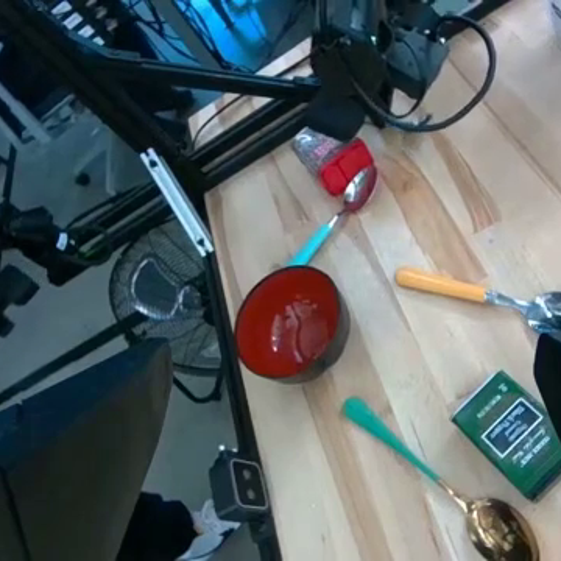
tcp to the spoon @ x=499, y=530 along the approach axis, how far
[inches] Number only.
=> 7.0
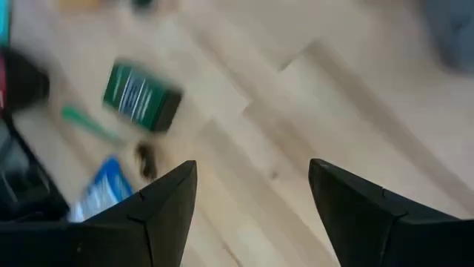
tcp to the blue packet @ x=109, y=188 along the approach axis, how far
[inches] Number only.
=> 6.5
